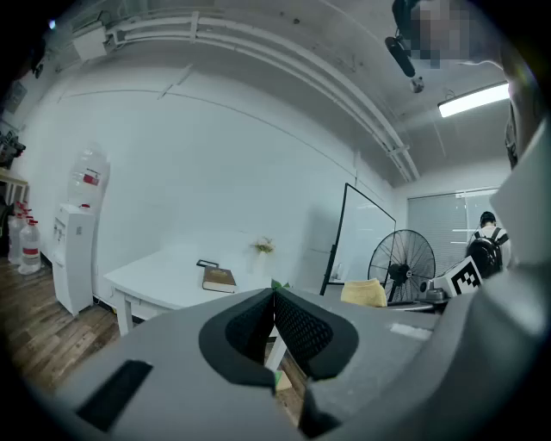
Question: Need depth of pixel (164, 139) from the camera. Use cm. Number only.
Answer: 82.2

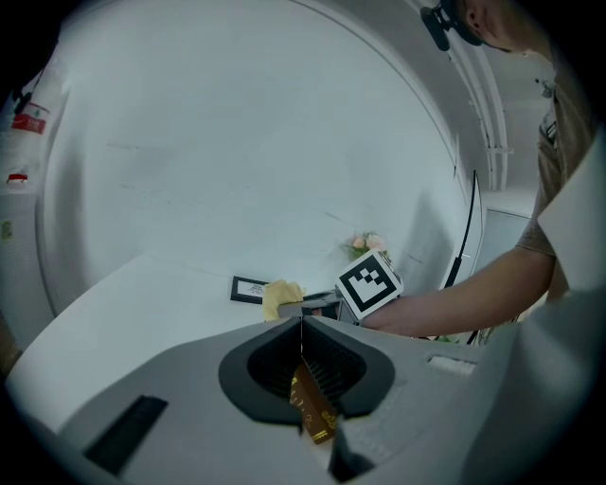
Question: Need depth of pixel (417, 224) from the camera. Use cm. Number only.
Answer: 78.6

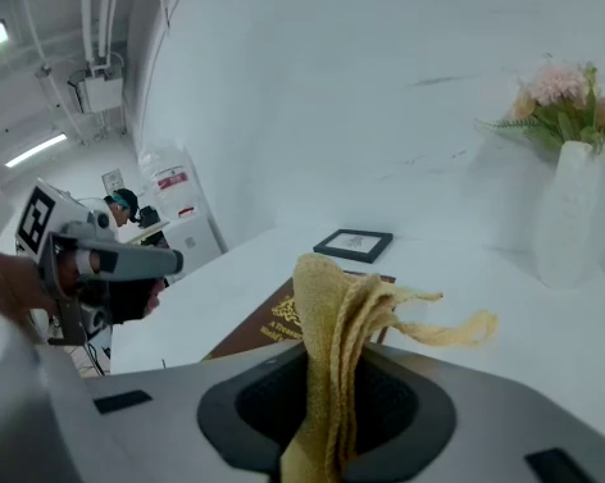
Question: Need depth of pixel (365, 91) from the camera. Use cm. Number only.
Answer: 31.8

